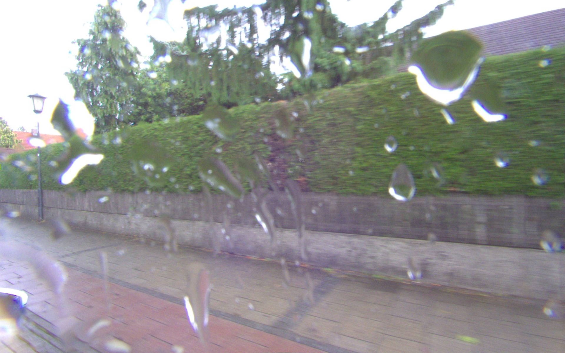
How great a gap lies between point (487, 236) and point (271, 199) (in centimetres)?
295

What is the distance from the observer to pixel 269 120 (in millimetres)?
4877

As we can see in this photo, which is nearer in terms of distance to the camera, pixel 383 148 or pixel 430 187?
pixel 430 187

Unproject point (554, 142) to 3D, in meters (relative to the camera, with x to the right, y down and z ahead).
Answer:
(3.05, -0.43, 3.25)

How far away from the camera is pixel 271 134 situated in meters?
4.74

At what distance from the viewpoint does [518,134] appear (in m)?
3.08

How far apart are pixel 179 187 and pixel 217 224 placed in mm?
1271

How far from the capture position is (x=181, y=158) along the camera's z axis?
230 inches

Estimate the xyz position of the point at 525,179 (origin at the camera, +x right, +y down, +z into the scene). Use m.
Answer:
(2.58, -0.02, 3.07)

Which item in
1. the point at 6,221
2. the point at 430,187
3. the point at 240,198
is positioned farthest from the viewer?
the point at 6,221

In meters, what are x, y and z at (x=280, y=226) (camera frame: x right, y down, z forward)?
(-0.04, 0.72, 4.83)

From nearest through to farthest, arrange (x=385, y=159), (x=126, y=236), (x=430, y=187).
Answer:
(x=430, y=187) < (x=385, y=159) < (x=126, y=236)

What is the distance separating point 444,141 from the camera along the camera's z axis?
11.4 ft

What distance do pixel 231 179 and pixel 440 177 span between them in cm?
326

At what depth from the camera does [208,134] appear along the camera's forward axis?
539cm

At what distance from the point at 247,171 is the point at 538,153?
3.79 m

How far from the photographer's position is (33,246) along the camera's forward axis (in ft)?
20.1

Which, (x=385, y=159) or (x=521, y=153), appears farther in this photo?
(x=385, y=159)

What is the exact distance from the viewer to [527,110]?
303 centimetres

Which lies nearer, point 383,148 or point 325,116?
point 383,148

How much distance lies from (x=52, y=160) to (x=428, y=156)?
11073 mm

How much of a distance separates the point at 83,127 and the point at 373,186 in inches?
470

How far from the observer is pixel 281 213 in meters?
4.67
